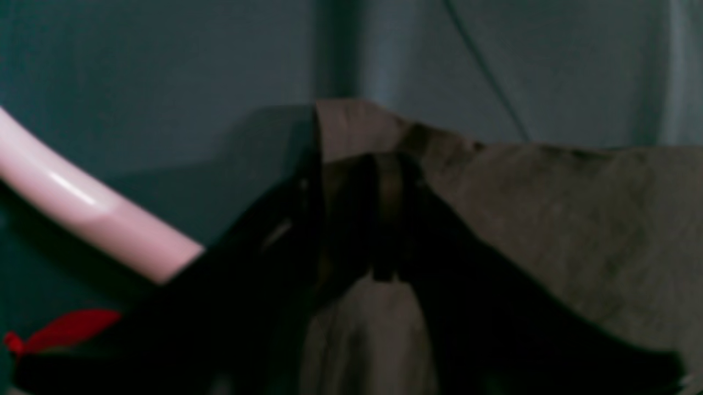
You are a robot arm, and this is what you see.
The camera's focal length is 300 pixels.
The distance between the lens and the surface at (44, 260) is 9.4 cm.
The surface at (110, 40) and the surface at (102, 151) sit about 3.3 cm from each other.
The surface at (183, 47) lies at roughly 9.2 cm from the camera.
The surface at (128, 56) lies at roughly 8.9 cm from the camera.
A string stretched from the surface at (128, 56) to the surface at (177, 217) would measure 5.1 cm.
The estimated depth of the surface at (89, 305) from the camera is 9.9 cm.
From the viewpoint of this photo, the surface at (110, 40) is 8.8 cm away.
The surface at (177, 217) sits 9.9 cm from the camera.
